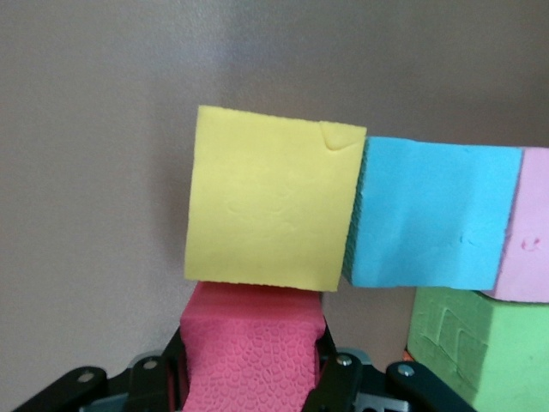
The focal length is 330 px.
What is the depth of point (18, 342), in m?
0.185
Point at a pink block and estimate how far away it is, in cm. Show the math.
Location: (249, 335)
Edges: (186, 347), (315, 347)
Apparent size = 315 − 186 = 129 px
Real size ≈ 4.9 cm
Depth = focal length × real size ÷ apparent size = 330 × 4.9 ÷ 129 = 12.5 cm
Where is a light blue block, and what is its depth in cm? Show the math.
Location: (433, 202)
Edges: (354, 210), (507, 223)
Apparent size = √((507 − 354)² + (223 − 210)²) = 154 px
Real size ≈ 6.1 cm
Depth = focal length × real size ÷ apparent size = 330 × 6.1 ÷ 154 = 13.1 cm
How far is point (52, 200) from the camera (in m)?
0.172
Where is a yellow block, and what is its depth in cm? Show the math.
Location: (273, 186)
Edges: (262, 283), (282, 117)
Apparent size = √((282 − 262)² + (283 − 117)²) = 167 px
Real size ≈ 6.0 cm
Depth = focal length × real size ÷ apparent size = 330 × 6.0 ÷ 167 = 11.9 cm
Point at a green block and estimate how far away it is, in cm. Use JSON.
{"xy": [485, 345], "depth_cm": 13.8}
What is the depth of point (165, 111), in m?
0.168
